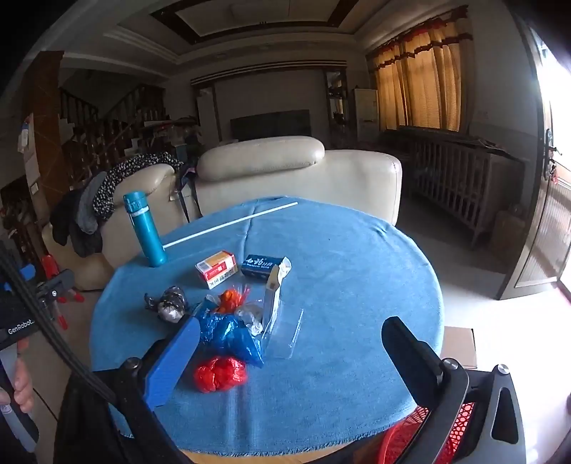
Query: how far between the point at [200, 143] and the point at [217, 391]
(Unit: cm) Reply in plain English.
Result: From the point at [200, 143] to the point at [217, 391] it is 470 cm.
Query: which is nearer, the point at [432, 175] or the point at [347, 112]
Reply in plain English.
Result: Between the point at [432, 175] and the point at [347, 112], the one closer to the camera is the point at [432, 175].
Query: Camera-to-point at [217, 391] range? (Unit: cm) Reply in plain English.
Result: The depth of the point at [217, 391] is 26 cm.
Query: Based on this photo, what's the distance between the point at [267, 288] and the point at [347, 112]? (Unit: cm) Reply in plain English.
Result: The straight-line distance between the point at [267, 288] and the point at [347, 112] is 496 cm.
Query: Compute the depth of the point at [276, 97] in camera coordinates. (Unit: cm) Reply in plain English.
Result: In camera coordinates, the point at [276, 97] has a depth of 384 cm.
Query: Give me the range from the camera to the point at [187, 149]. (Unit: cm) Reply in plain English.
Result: In this image, the depth of the point at [187, 149] is roughly 328 cm.
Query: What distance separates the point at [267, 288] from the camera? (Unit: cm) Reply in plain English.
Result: The point at [267, 288] has a depth from the camera of 30 cm.
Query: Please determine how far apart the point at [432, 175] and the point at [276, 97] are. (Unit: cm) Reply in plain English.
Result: The vector from the point at [432, 175] to the point at [276, 97] has a length of 364 cm.
